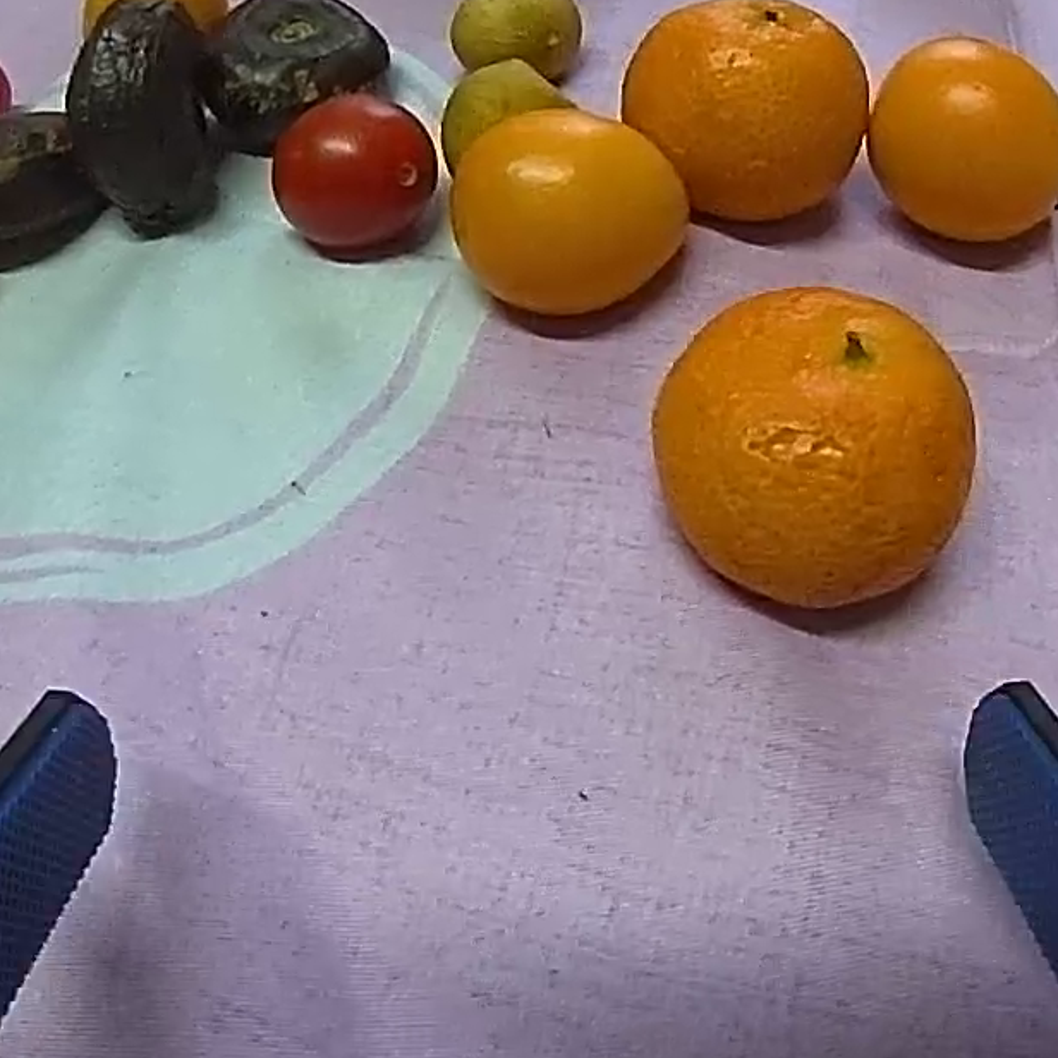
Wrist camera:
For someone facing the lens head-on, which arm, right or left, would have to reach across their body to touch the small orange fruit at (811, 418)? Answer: right
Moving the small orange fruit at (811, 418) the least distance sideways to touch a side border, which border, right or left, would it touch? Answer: right
